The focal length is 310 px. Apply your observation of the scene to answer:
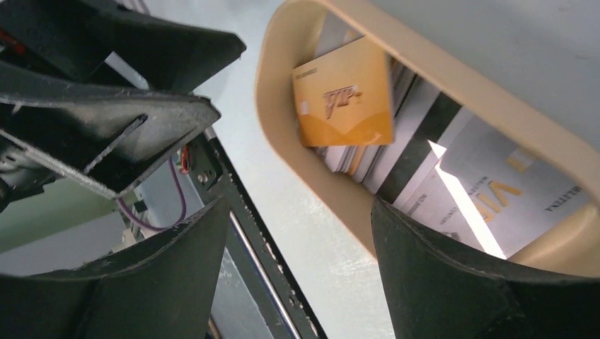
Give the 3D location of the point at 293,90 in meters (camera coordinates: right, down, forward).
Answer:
(-0.006, -0.055, 0.209)

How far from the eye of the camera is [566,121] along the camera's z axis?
12.4 centimetres

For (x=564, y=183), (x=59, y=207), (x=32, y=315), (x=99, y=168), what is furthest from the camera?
(x=59, y=207)

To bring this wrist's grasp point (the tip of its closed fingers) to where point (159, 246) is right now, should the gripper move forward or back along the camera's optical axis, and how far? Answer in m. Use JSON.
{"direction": "back", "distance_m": 0.064}

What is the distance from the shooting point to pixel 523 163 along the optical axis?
128 mm

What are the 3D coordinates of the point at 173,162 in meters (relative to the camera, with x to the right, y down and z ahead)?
(-0.208, -0.013, 0.492)

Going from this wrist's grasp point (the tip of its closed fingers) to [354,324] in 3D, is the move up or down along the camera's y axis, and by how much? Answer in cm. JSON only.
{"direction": "down", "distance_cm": 12.9}

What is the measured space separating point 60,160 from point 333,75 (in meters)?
0.149

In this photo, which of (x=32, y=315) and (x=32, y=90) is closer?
(x=32, y=315)

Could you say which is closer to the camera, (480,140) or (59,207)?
(480,140)

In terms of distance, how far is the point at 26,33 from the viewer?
6.54 inches

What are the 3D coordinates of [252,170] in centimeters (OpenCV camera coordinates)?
(-5.4, 0.1, 33.0)

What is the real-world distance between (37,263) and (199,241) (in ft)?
7.148

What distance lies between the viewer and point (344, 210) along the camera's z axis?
0.187 m

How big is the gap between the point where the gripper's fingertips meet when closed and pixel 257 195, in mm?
195

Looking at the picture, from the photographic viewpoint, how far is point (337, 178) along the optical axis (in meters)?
0.201

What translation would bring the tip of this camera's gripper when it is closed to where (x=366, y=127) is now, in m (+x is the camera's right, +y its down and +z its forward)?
(0.035, -0.039, 0.010)

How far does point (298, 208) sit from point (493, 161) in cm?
18.1

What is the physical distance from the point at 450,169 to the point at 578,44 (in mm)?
68

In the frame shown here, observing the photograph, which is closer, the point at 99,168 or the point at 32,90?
the point at 32,90

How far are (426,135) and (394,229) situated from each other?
0.066m

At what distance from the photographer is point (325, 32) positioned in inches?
6.86

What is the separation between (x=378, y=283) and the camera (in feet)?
0.794

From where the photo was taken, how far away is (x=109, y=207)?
1.915m

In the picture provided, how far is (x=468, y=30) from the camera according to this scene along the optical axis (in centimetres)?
13.9

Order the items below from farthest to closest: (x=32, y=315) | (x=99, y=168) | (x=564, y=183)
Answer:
1. (x=99, y=168)
2. (x=564, y=183)
3. (x=32, y=315)
